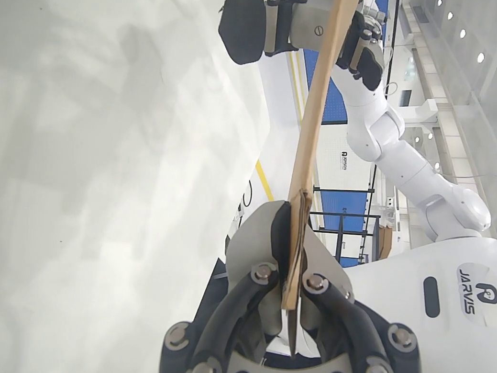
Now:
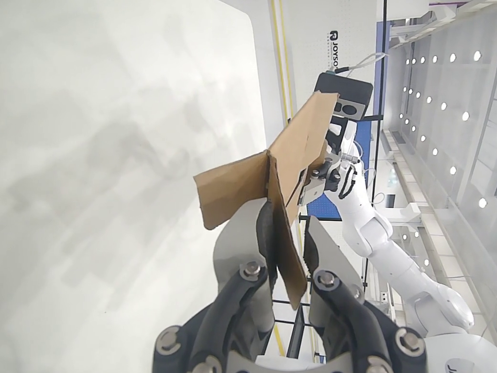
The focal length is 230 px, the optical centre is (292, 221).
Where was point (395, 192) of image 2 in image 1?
[412, 87]
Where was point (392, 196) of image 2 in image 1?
[408, 92]
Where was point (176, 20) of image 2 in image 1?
out of view
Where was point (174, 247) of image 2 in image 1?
[136, 157]
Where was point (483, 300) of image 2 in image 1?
[488, 203]
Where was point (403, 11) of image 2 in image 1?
out of view
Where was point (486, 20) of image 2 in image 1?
out of view
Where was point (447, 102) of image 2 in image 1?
out of view
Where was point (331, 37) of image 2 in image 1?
out of view
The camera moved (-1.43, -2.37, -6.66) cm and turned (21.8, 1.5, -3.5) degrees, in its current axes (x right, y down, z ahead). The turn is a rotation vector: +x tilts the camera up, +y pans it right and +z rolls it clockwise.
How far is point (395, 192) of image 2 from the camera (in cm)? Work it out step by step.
Same point in image 1: (412, 87)
Lens distortion: small
Corrected for the turn = (412, 87) rotated by (-21.8, -1.5, 3.5) degrees = (395, 194)
Disparity in y = 194 - 192 = 2 px, too small to triangulate
Estimated depth ~ 634.8 cm
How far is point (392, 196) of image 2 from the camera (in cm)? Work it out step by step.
Same point in image 1: (408, 92)
Lens distortion: small
Corrected for the turn = (408, 92) rotated by (-21.8, -1.5, 3.5) degrees = (392, 197)
Disparity in y = 197 - 196 = 1 px, too small to triangulate
Estimated depth ~ 639.5 cm
